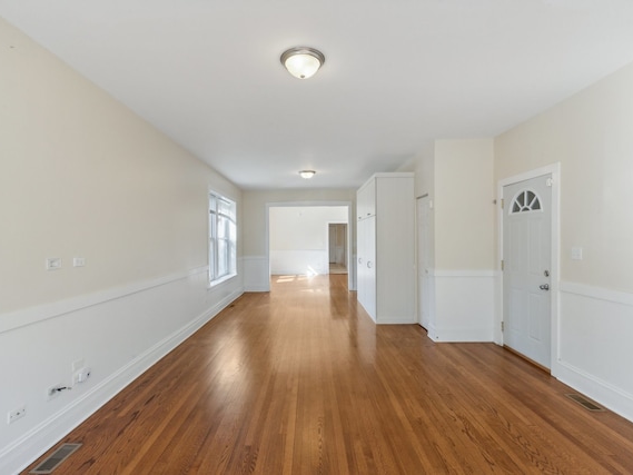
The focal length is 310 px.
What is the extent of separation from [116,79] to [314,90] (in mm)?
1572

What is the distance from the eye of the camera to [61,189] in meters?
2.11

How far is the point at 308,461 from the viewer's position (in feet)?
6.24

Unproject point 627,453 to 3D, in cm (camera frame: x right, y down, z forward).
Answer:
(196, 136, 204)

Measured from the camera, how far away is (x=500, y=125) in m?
3.60

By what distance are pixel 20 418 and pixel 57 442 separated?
362mm

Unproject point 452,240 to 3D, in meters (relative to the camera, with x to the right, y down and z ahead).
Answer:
(1.76, 0.04, 4.12)

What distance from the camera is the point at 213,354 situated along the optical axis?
3.62 m

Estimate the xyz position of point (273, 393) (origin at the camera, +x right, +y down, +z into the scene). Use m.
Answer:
(-0.39, 1.37, 2.72)

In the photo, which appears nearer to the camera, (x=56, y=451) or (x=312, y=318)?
(x=56, y=451)

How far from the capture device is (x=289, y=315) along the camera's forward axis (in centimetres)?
554

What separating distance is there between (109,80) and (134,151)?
0.75 metres

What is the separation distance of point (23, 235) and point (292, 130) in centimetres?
261

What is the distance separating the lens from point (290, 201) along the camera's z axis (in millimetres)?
7956

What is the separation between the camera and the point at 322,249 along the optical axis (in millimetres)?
12314

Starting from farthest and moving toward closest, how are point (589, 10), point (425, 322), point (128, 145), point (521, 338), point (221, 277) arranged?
point (221, 277) → point (425, 322) → point (521, 338) → point (128, 145) → point (589, 10)

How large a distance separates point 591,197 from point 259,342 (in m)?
3.78

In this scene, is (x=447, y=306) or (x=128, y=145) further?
(x=447, y=306)

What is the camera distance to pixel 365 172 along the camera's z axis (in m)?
6.02

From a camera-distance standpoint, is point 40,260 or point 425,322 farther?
point 425,322

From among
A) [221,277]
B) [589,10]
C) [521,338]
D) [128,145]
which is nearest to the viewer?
[589,10]

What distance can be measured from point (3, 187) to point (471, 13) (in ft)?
9.27

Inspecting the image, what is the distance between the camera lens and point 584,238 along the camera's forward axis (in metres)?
2.83
